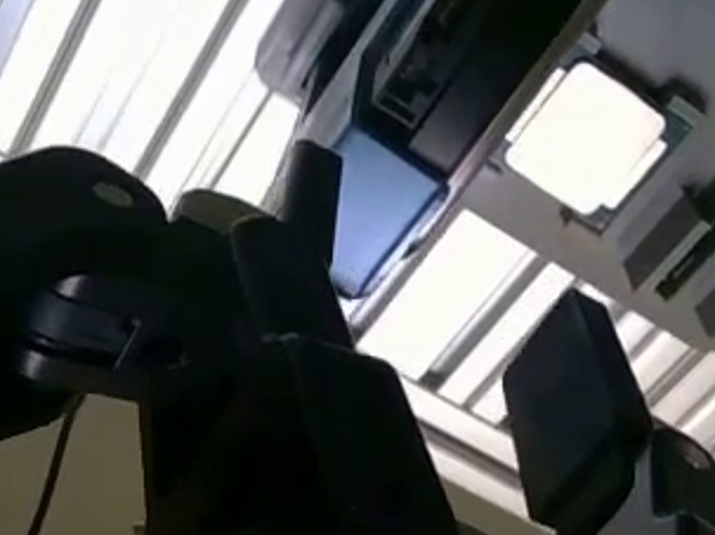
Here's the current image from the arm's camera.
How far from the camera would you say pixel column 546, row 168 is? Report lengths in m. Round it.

0.30m

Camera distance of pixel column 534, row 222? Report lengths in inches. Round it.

13in

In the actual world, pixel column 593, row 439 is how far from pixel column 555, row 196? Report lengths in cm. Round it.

20cm

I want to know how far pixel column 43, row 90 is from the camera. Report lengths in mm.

323mm

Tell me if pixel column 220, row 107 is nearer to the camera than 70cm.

Yes

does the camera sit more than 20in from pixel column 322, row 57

No

